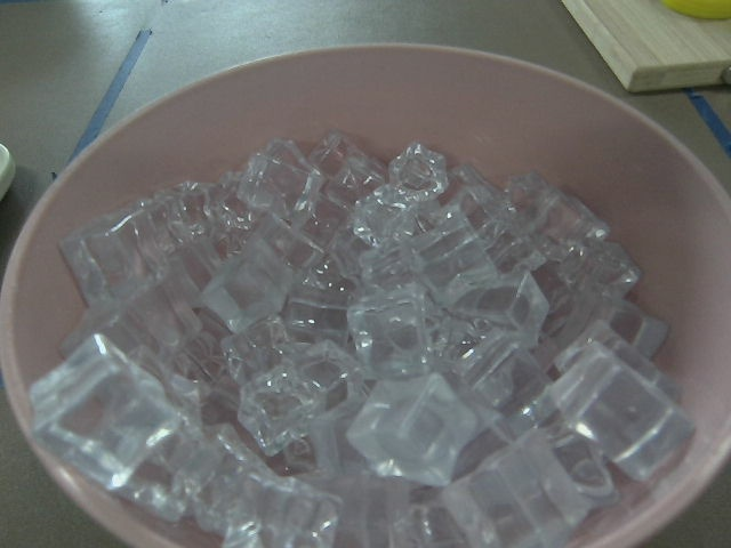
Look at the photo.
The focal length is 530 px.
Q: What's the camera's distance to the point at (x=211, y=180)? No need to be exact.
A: About 213 mm.
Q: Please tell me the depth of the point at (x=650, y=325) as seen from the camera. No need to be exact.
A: I'd estimate 165 mm.
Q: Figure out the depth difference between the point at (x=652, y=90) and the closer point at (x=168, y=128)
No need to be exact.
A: About 155 mm.
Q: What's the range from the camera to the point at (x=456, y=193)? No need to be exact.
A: 213 mm from the camera.
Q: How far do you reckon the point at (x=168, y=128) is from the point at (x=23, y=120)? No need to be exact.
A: Close to 243 mm.
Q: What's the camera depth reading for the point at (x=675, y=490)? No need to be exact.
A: Maybe 109 mm.
